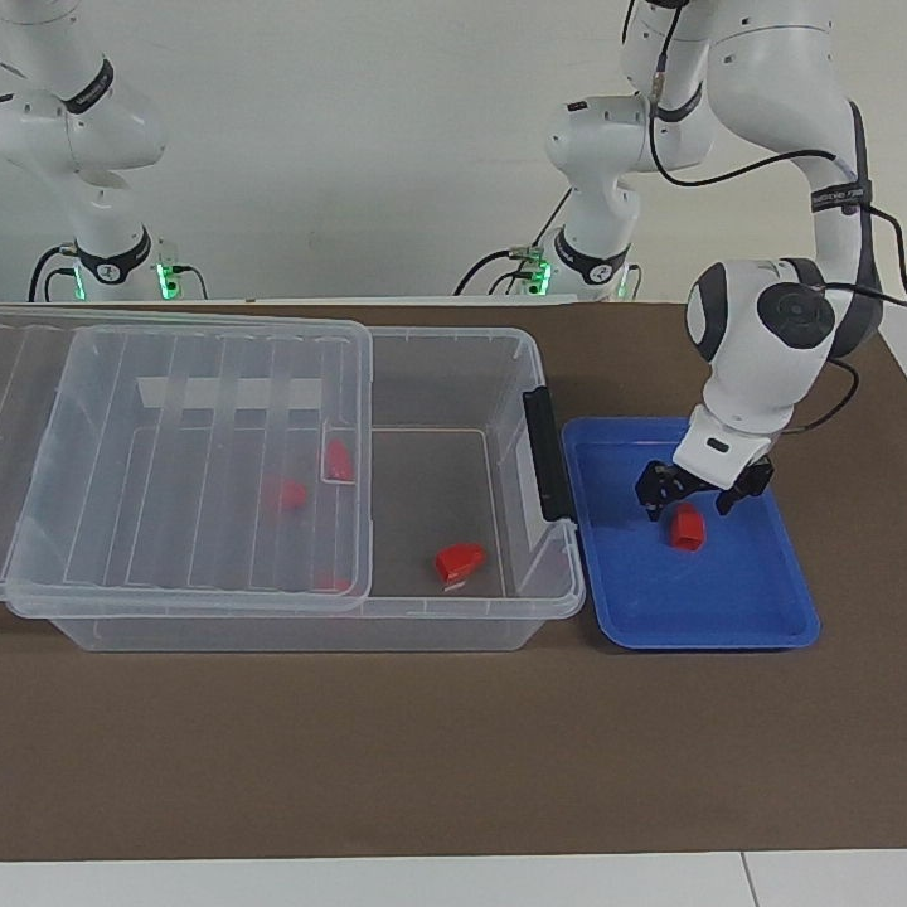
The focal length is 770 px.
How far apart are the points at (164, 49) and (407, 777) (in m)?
1.406
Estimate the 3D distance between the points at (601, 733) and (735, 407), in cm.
38.4
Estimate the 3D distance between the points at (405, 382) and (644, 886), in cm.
69.4
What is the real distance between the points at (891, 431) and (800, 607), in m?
0.374
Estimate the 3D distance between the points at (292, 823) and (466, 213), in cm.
146.8
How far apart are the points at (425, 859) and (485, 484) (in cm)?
46.7
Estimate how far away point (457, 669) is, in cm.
90.2
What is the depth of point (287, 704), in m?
0.875
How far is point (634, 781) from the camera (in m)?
0.832
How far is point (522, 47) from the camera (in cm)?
154.8
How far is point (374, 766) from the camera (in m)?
0.838
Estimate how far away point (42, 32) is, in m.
0.954
